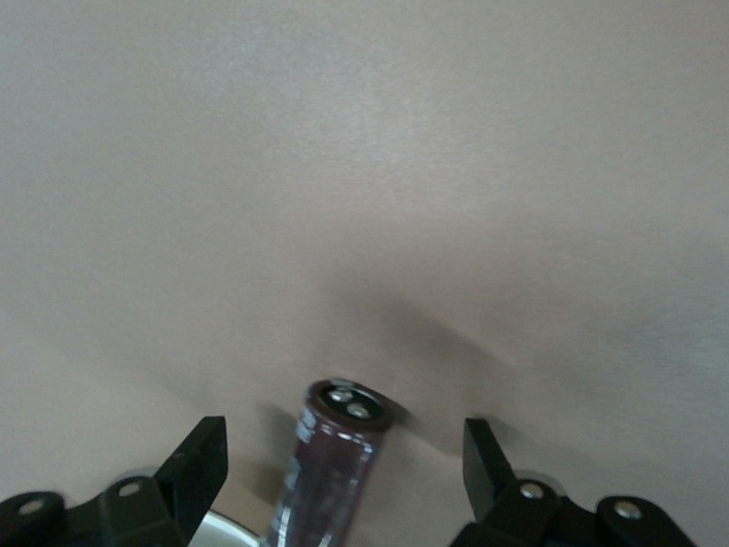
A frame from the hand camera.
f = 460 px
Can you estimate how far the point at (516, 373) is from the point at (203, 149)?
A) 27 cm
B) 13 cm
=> B
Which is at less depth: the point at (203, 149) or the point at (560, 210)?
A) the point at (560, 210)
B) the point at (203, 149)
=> A
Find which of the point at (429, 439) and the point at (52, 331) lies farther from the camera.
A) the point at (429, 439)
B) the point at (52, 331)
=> B
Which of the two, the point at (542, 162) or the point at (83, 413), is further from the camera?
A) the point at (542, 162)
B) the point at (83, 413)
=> B
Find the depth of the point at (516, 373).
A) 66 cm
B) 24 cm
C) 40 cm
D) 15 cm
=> D
